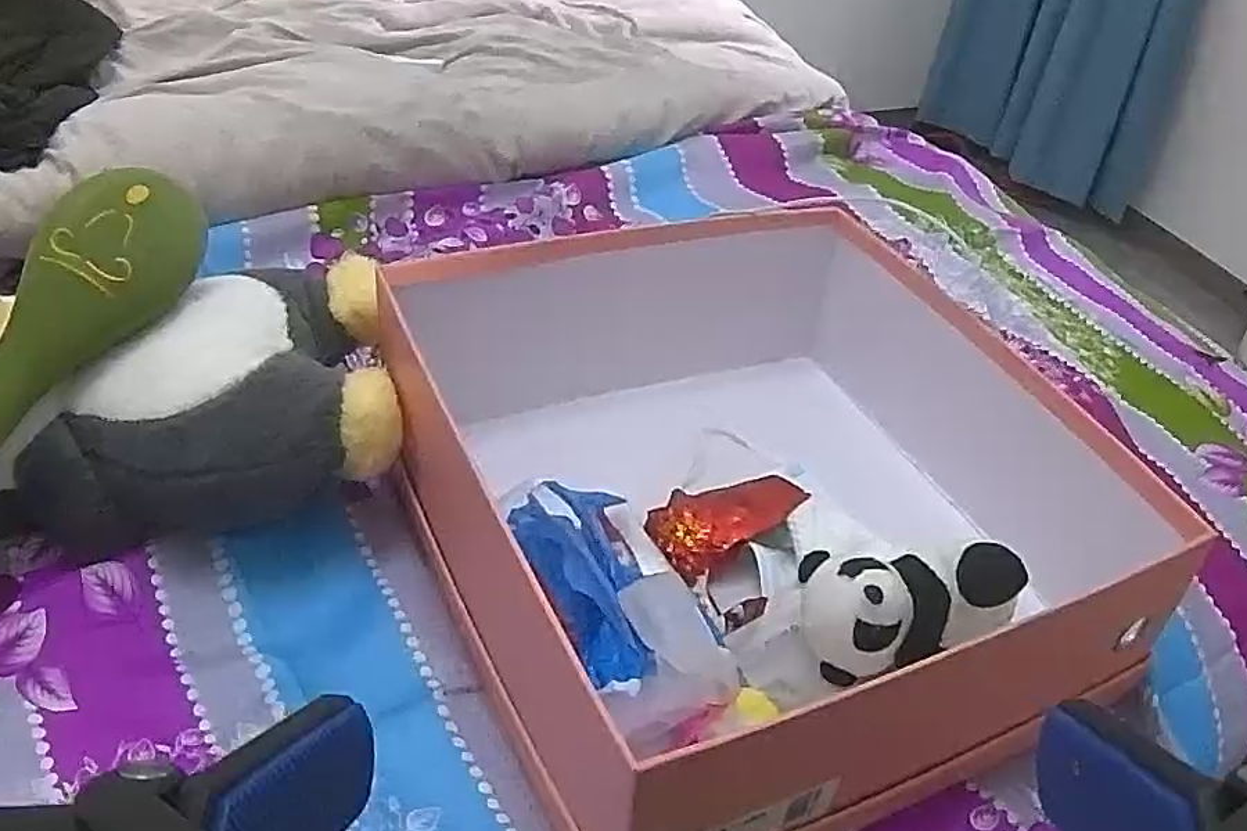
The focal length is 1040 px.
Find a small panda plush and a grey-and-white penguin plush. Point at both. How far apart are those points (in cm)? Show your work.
Small panda plush: pixel (874, 612), depth: about 44.9 cm
Grey-and-white penguin plush: pixel (227, 418), depth: about 46.6 cm
Difference across the image: about 31.8 cm
Depth difference = 46.6 - 44.9 = 1.7 cm
Total distance = sqrt(difference across the image^2 + depth difference^2) = sqrt(31.8^2 + 1.7^2) = 31.8 cm
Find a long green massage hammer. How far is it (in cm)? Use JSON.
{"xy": [112, 256], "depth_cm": 46.2}
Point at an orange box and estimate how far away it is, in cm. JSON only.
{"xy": [589, 356], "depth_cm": 64.0}
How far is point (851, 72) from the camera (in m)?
2.365
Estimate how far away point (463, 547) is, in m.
0.457
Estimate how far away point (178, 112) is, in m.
0.688
